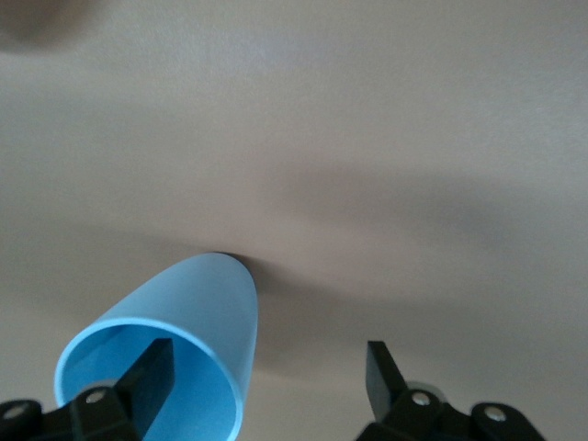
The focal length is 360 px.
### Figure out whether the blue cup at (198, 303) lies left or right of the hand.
left

